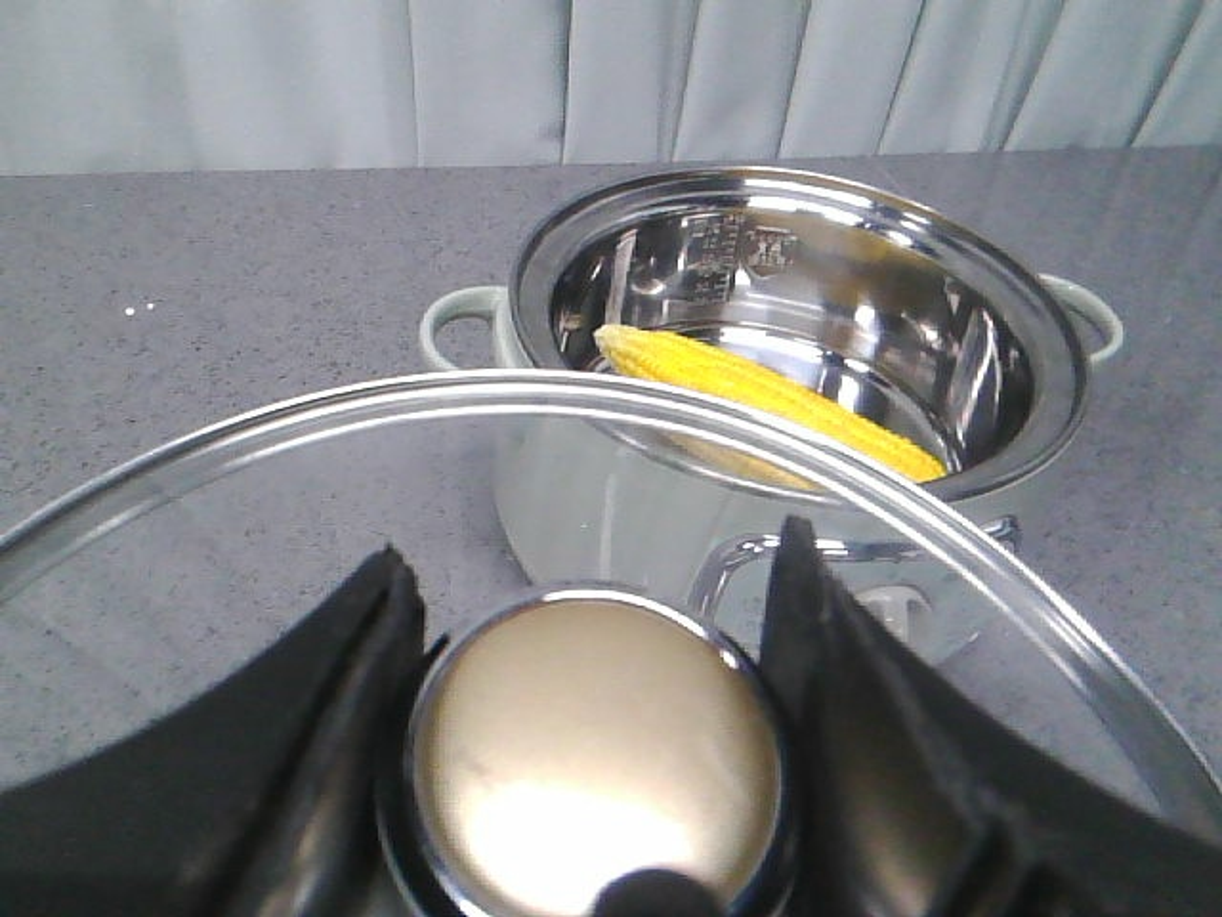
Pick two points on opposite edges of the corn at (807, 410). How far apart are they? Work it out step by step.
Actual size ≈ 16.4 cm
Endpoints: (597, 334), (934, 456)
Size in pixels = sqrt((934 - 597)^2 + (456 - 334)^2) = 358 px
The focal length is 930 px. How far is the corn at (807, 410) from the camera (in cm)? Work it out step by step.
Distance = focal length * actual size / size in pixels = 930 * 16.4 / 358 = 42.6 cm
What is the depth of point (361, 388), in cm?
19.4
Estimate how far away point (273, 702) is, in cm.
8.2
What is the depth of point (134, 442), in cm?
48.6
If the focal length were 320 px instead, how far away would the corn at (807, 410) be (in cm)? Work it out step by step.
Distance = focal length * actual size / size in pixels = 320 * 16.4 / 358 = 14.7 cm
